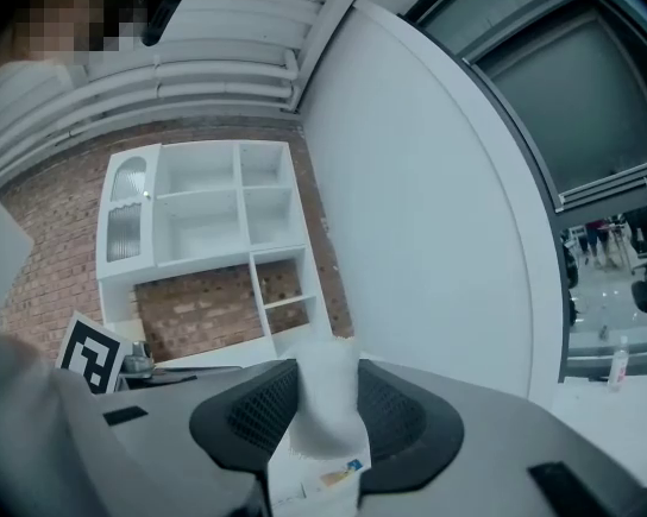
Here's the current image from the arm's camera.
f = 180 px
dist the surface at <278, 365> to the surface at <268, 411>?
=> 27 mm
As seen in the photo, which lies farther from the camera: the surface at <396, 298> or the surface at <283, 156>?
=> The surface at <283, 156>
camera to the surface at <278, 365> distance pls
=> 93 mm
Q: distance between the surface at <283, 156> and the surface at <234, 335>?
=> 1083 mm
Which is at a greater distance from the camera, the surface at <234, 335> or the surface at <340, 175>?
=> The surface at <340, 175>
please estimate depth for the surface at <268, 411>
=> 69 mm
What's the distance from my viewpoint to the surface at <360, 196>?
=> 967 mm
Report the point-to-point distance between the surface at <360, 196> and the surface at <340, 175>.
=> 252 mm
